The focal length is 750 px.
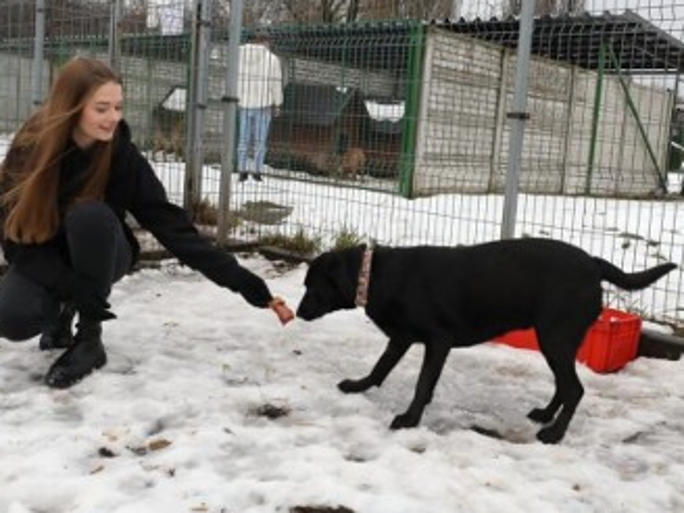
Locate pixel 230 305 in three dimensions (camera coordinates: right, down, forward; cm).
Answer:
(-67, 29, 454)

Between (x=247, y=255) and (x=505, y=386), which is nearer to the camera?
(x=505, y=386)

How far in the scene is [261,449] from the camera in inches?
104

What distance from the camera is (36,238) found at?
3.21m

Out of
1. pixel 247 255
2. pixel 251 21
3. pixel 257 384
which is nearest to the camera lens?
pixel 257 384

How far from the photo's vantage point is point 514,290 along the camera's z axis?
2.94 meters

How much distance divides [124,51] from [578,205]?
18.0ft

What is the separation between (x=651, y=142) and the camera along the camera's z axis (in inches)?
301

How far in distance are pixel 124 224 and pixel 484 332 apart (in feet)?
5.49

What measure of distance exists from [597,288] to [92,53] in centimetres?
478

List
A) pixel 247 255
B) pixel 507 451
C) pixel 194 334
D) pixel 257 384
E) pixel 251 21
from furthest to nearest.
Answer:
pixel 251 21 → pixel 247 255 → pixel 194 334 → pixel 257 384 → pixel 507 451

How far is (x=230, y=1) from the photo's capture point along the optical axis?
18.2 feet

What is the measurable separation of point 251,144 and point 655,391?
13.6ft

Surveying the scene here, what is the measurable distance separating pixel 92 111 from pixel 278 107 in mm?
3977

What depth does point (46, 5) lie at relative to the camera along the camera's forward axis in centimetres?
631

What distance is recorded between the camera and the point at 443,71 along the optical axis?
800 cm

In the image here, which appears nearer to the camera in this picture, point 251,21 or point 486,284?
point 486,284

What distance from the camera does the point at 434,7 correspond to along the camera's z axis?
19.6 ft

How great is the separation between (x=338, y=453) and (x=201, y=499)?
0.55 m

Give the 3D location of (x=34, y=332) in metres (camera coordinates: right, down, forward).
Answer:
(-1.32, 0.32, 3.26)

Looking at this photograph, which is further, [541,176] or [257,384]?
[541,176]

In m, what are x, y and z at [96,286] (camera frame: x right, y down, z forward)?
(-1.06, 0.13, 3.27)

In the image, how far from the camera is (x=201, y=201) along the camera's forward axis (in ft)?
20.4
